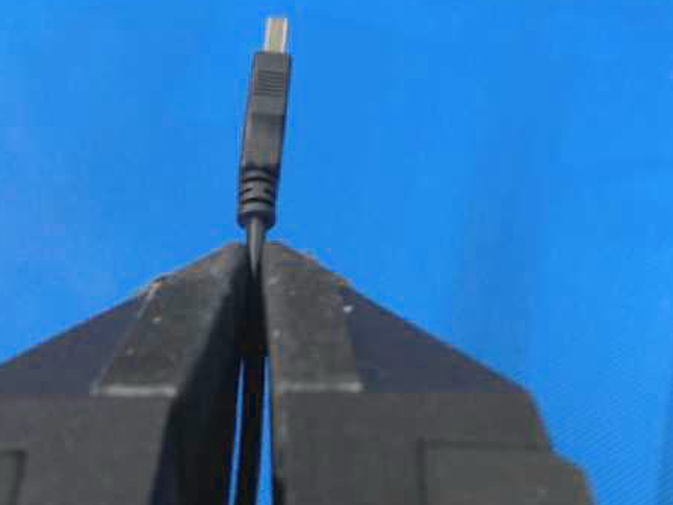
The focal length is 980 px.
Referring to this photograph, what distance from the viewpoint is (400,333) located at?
10.4 centimetres

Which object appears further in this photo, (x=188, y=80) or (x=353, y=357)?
(x=188, y=80)

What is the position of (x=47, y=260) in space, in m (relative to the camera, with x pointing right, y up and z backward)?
(-0.076, -0.002, -0.256)

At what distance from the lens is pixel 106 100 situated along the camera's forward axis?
0.925 feet

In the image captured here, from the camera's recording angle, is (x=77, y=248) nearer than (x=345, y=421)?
No

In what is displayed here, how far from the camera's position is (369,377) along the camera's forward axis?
0.087m

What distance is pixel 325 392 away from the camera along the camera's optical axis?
82 millimetres

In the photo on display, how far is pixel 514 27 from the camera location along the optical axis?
30.1 cm

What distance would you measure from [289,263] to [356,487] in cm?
6.8

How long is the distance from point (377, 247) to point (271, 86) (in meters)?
0.097

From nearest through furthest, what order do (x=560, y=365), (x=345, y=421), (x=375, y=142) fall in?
(x=345, y=421) → (x=560, y=365) → (x=375, y=142)

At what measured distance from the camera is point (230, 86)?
0.286 metres

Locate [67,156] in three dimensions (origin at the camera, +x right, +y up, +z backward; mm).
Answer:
(-76, 27, -272)

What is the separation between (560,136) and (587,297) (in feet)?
0.166

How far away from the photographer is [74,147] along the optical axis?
0.274 m

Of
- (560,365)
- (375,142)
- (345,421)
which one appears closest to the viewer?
(345,421)

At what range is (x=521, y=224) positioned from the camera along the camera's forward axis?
0.267m

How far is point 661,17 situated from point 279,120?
0.182 m

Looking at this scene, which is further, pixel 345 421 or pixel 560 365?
pixel 560 365

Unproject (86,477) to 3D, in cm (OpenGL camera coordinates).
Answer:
(-1.8, -1.6, -6.9)

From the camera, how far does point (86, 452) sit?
71 millimetres

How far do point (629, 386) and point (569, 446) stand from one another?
0.90 inches

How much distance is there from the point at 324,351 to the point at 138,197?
182 millimetres
